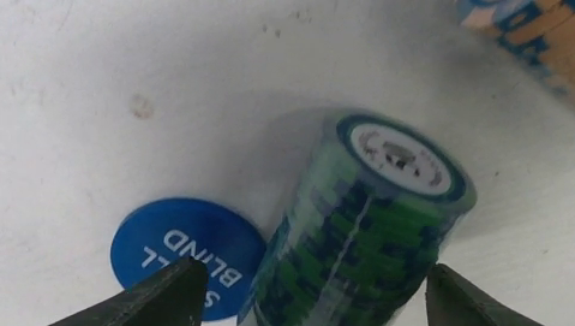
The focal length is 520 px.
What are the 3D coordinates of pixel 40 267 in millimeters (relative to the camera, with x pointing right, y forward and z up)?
(-79, 170, -34)

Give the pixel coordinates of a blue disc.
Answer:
[173, 249]

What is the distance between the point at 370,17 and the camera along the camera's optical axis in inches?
4.85

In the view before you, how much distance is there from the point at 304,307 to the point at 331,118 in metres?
0.049

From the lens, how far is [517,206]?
5.81 inches

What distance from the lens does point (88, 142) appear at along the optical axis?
14.5 centimetres

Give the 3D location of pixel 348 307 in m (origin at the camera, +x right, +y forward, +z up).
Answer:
(0.014, 0.118, -0.033)

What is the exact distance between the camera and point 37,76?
0.137m

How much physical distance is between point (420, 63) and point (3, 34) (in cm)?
10.0

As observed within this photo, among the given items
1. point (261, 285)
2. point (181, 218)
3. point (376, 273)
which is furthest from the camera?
point (181, 218)

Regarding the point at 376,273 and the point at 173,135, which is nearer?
the point at 376,273

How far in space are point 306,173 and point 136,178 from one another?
0.057 metres

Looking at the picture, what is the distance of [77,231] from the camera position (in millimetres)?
162

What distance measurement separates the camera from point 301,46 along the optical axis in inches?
5.04

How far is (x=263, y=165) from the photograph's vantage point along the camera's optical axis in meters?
0.146

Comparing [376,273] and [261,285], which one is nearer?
[376,273]

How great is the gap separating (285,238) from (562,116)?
7.9cm

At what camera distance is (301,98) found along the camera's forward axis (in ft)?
0.442
